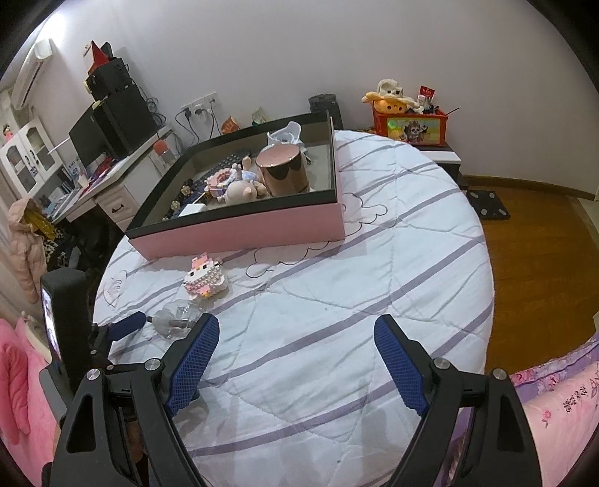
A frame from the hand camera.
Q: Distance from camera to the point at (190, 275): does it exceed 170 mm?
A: yep
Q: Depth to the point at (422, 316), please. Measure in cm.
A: 15.3 cm
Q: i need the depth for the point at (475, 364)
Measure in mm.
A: 122 mm
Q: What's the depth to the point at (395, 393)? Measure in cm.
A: 12.5 cm
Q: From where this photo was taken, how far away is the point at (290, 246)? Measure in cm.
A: 23.4 cm
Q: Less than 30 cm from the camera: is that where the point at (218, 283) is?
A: yep
